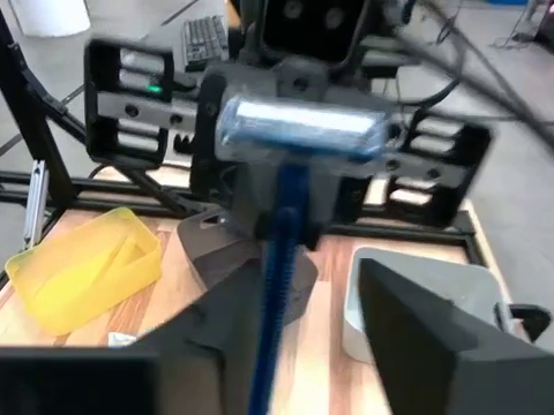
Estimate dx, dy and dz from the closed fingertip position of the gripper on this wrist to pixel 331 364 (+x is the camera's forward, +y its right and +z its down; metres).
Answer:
(0.376, 0.061, 0.185)

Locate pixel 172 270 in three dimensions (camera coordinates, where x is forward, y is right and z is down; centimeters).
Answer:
(59.6, -16.7, 10.0)

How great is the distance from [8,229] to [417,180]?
2189mm

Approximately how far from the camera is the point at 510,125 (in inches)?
110.75

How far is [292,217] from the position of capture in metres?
0.099

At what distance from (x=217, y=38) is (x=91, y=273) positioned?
0.856 metres

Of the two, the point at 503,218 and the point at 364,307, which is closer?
the point at 364,307

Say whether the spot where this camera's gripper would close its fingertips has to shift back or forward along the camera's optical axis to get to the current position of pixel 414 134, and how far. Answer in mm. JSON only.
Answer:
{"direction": "forward", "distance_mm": 72}

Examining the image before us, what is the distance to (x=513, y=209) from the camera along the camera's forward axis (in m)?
2.084

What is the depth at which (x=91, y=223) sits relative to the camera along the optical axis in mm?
581

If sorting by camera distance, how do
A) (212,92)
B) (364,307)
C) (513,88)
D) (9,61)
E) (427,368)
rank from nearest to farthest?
(427,368) < (364,307) < (212,92) < (9,61) < (513,88)

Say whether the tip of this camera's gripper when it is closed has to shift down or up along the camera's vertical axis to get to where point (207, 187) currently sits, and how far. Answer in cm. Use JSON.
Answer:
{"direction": "up", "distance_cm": 2.8}

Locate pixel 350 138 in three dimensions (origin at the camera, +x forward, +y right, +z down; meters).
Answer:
(0.093, 0.018, -0.017)

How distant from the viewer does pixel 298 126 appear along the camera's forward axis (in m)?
0.092

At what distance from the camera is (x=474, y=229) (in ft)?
2.127

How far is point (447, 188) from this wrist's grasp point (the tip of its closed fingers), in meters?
0.112

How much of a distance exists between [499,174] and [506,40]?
8.830 feet

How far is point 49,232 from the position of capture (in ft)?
2.134

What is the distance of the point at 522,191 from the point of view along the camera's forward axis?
220.2 centimetres

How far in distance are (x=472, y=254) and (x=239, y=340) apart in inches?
25.06

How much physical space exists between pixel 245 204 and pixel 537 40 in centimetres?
528.9

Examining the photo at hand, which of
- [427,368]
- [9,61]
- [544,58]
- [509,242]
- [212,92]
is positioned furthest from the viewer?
[544,58]

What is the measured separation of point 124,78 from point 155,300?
0.446 m

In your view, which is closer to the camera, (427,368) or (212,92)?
(427,368)

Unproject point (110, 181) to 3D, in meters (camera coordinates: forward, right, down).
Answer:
(0.735, -0.329, -0.051)

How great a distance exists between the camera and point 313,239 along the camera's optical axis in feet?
0.338

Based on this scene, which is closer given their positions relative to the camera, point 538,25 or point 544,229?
point 544,229
